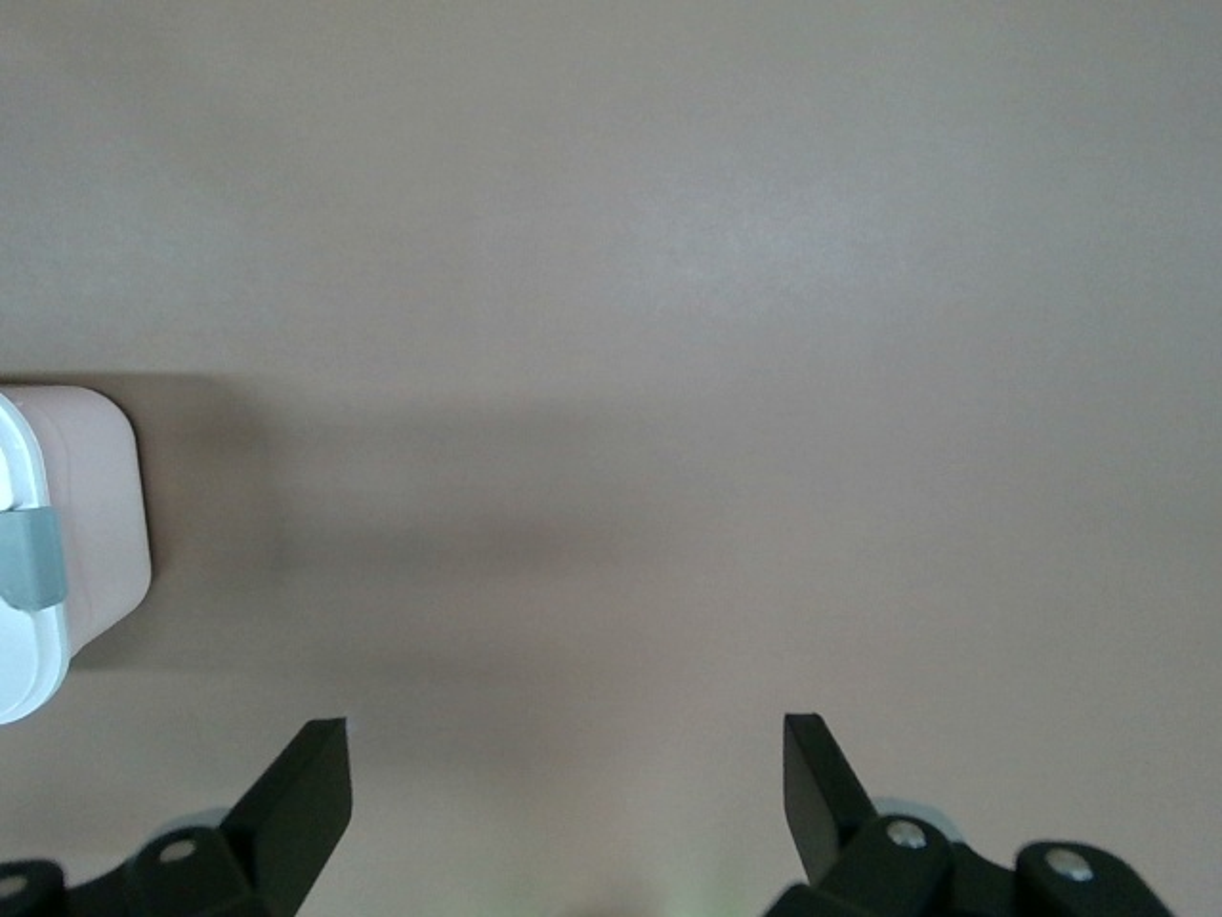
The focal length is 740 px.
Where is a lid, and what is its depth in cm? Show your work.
Pixel: (35, 654)
Opposite edges: (35, 438), (35, 709)
Span in the image = 709 - 438 = 271 px
Physical span ≈ 18.2 cm
Depth = focal length × physical span / span in the image = 740 × 18.2 / 271 = 49.7 cm
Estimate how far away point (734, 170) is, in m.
0.548
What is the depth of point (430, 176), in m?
0.556
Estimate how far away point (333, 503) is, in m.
0.608
